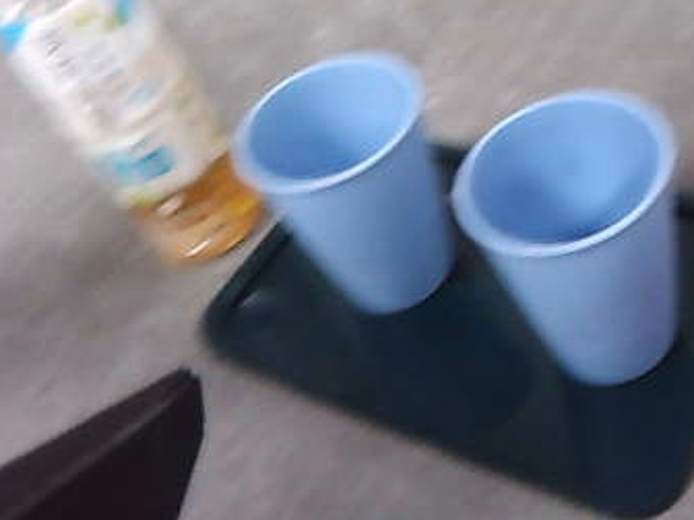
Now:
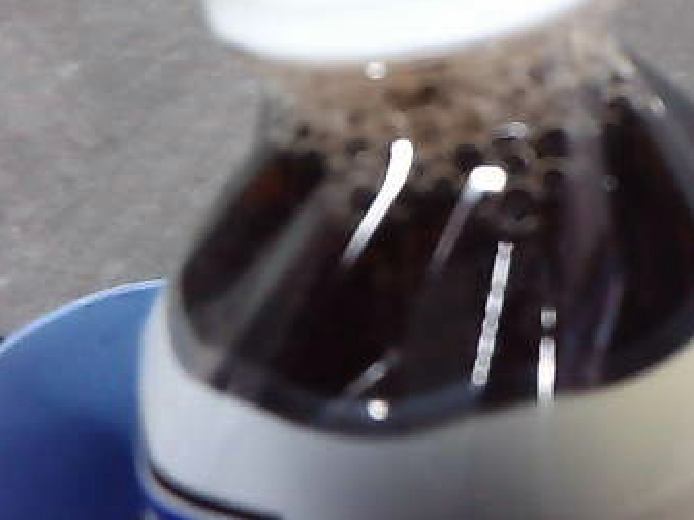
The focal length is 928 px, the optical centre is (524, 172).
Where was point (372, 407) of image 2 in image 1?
moved
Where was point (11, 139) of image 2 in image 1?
[422, 0]
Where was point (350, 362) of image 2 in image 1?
moved
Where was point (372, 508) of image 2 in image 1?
moved
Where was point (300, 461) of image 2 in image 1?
moved
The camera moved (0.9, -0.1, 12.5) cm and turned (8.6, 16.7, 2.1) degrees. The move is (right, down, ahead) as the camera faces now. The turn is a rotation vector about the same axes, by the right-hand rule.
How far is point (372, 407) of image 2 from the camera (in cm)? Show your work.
Same point in image 1: it moved, so can't triangulate
Depth by eye ≈ 6.1 cm
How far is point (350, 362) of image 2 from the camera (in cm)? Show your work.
Same point in image 1: it moved, so can't triangulate
Depth by eye ≈ 6.2 cm
